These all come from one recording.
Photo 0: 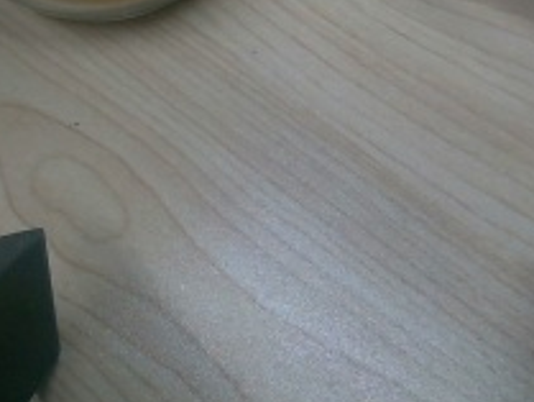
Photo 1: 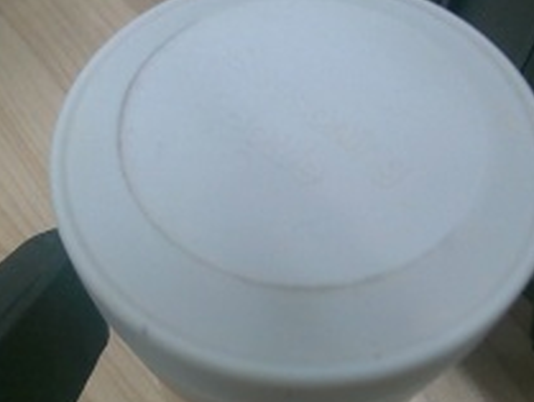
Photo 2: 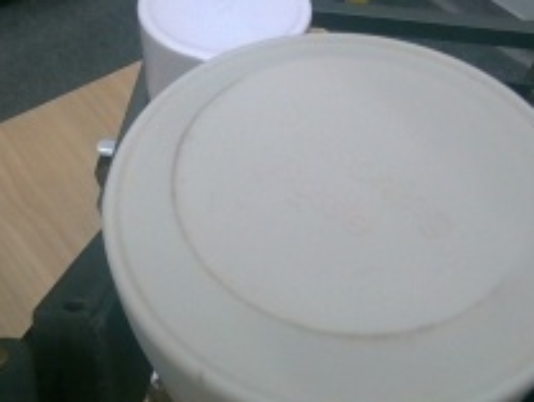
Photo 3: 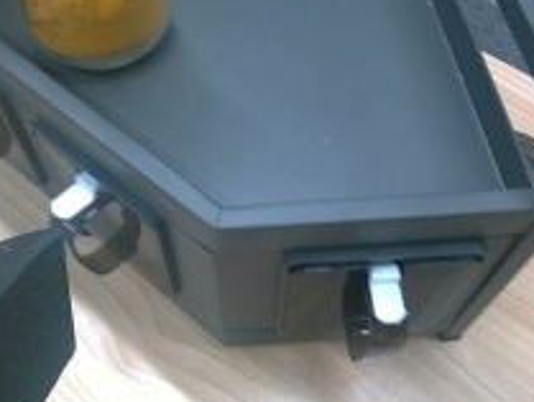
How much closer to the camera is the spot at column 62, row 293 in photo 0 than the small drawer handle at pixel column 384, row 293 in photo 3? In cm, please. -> 11.7 centimetres.
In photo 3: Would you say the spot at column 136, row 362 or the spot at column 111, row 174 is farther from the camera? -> The spot at column 136, row 362.
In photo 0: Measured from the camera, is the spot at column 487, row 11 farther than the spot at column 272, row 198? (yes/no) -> Yes.
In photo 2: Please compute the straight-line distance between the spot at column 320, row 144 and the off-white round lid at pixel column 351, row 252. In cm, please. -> 1.5 centimetres.
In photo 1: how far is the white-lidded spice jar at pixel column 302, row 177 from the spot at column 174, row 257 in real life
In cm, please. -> 1.9 centimetres.
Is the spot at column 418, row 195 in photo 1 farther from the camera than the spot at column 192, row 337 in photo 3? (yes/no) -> No.
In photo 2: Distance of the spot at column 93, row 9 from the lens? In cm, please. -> 158.6 centimetres.
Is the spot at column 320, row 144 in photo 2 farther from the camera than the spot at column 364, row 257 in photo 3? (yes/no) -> No.
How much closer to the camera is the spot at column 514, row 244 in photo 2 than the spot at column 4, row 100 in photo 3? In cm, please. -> 19.6 centimetres.
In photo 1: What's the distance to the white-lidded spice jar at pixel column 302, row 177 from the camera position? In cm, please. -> 7.0 centimetres.
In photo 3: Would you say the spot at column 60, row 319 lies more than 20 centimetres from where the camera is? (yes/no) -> No.
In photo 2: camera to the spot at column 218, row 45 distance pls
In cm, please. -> 16.5 centimetres.
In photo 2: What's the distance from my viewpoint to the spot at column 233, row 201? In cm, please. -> 6.0 centimetres.
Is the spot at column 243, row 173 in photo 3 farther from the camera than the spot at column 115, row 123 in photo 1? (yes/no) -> Yes.
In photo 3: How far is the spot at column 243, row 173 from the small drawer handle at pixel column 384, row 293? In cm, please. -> 7.1 centimetres.
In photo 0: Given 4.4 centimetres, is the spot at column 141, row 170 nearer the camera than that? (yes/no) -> No.
